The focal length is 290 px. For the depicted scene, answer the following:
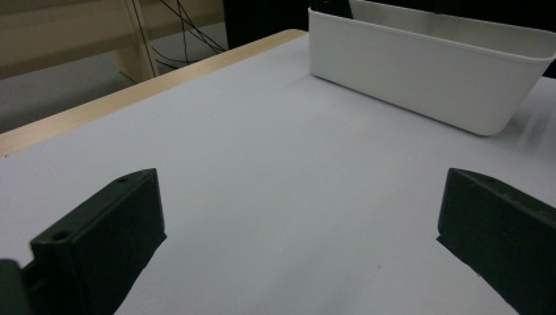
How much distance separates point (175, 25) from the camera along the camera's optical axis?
1.582 metres

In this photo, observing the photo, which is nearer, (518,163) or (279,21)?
(518,163)

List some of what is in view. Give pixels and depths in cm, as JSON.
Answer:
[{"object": "bin", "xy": [426, 72], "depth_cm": 32.4}]

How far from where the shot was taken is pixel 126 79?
1925mm

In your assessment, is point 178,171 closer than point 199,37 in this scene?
Yes

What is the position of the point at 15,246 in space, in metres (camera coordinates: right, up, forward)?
(-0.201, -0.068, 0.217)

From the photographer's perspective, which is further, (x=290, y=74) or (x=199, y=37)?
(x=199, y=37)

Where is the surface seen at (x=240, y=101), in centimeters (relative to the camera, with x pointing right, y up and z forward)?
(-5.1, 7.6, 38.9)

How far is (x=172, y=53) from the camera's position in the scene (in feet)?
6.594

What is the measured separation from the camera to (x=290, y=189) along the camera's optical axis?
26.6 centimetres

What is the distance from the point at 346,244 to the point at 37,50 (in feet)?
5.292

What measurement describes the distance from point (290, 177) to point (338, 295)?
117 millimetres

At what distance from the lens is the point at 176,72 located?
1.639ft

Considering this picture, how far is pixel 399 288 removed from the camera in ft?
0.645

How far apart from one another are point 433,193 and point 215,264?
0.667 ft

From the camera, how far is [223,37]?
1753 millimetres

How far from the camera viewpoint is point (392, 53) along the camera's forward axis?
338 millimetres

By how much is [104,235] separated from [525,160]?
1.257 ft
